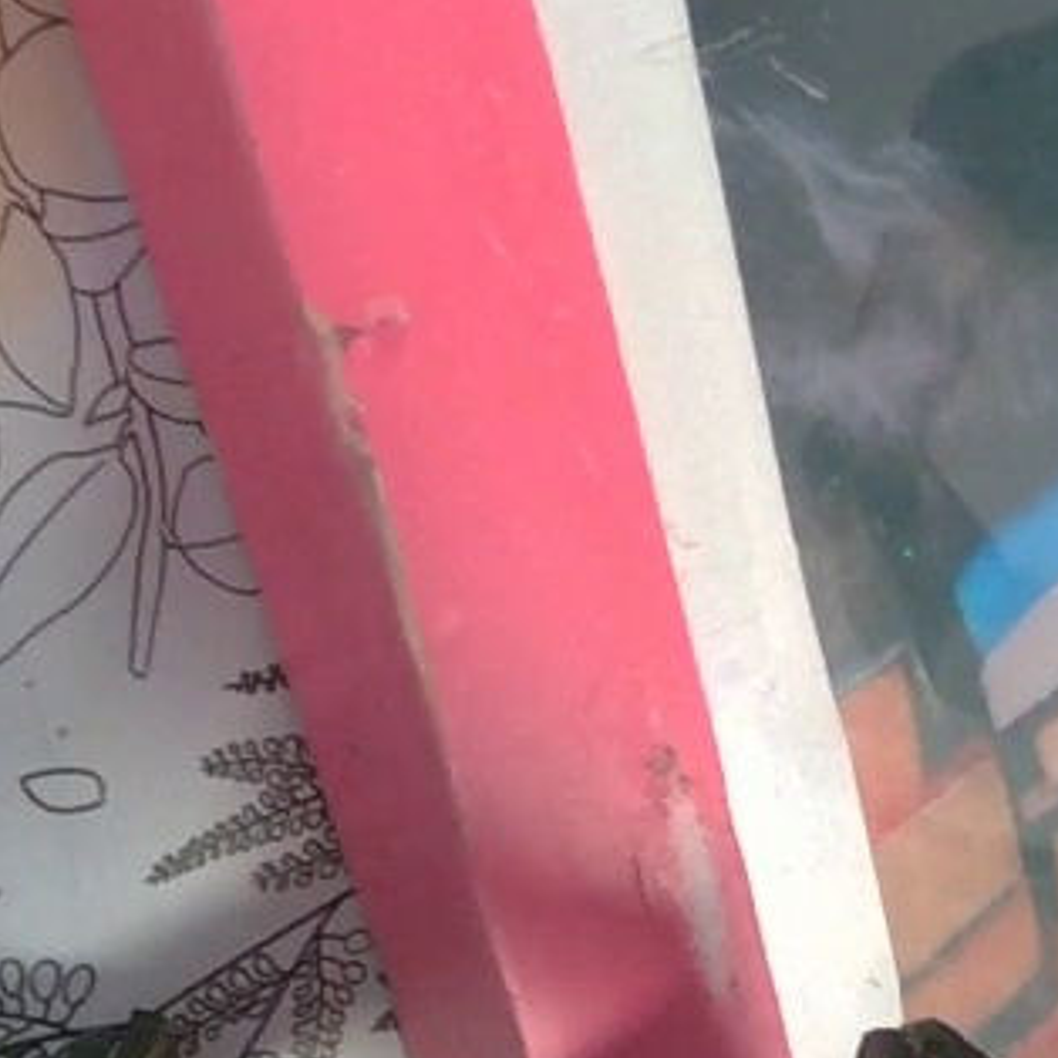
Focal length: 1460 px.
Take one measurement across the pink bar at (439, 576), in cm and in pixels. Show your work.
Physical size ≈ 2.7 cm
Edges: (274, 629), (656, 508)
Size in the image = √((656 − 274)² + (629 − 508)²) = 401 px
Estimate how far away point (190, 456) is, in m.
0.097
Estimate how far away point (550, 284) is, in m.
0.090
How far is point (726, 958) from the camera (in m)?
0.104
